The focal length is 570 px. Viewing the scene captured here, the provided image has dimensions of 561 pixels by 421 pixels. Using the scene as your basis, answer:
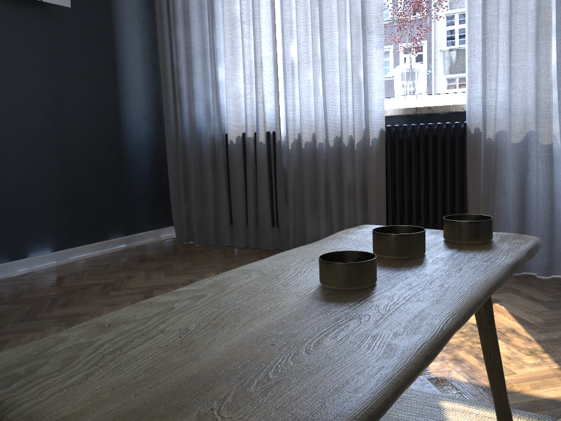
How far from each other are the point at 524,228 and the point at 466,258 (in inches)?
86.1

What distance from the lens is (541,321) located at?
2.05m

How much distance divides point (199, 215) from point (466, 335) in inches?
91.2

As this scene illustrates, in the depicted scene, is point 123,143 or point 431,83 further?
point 123,143

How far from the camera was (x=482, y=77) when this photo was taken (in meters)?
2.69

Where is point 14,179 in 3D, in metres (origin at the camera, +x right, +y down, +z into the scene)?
(-1.50, -0.17, 3.20)

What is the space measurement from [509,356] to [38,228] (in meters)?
2.68

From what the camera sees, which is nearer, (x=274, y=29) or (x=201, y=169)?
(x=274, y=29)

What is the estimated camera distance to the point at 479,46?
271 centimetres

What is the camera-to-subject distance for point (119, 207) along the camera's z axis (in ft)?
12.6

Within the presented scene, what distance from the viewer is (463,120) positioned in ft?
9.77

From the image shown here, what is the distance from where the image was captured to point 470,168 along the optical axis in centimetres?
282

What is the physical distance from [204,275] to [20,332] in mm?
1006

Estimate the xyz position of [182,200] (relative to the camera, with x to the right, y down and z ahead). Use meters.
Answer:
(-0.68, -0.07, 3.90)

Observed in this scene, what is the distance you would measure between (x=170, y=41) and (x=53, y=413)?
3.69 meters

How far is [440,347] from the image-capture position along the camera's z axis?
45 centimetres

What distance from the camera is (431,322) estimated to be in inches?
19.2

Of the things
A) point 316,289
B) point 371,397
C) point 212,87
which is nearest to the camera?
point 371,397

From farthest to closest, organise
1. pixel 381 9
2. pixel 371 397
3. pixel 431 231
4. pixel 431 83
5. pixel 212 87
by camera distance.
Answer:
pixel 212 87
pixel 431 83
pixel 381 9
pixel 431 231
pixel 371 397

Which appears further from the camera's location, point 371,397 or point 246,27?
point 246,27

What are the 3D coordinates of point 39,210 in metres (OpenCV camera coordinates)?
(-1.42, 0.00, 3.33)

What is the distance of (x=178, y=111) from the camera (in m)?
3.83

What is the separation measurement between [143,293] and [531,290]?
69.5 inches
